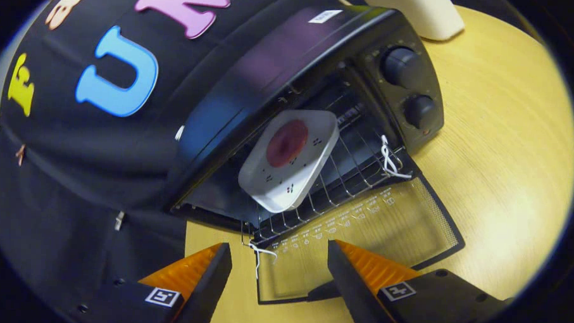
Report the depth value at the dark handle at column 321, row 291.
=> From where the picture was taken, the dark handle at column 321, row 291 is about 7.8 inches away.
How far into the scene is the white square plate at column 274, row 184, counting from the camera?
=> Judging by eye, the white square plate at column 274, row 184 is 10.2 inches from the camera.
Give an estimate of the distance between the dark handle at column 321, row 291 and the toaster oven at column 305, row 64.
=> The toaster oven at column 305, row 64 lies at a distance from the dark handle at column 321, row 291 of about 10.3 inches.
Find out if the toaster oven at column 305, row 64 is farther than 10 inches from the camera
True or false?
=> false
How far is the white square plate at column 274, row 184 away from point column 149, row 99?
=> As the crow flies, the white square plate at column 274, row 184 to point column 149, row 99 is 23.9 inches.
